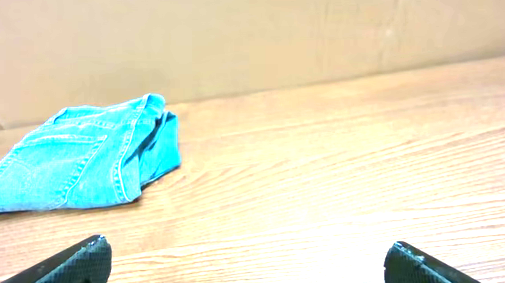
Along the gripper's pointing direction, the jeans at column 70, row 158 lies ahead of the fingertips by 268 millimetres.
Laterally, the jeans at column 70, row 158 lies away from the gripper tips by 240 millimetres left.
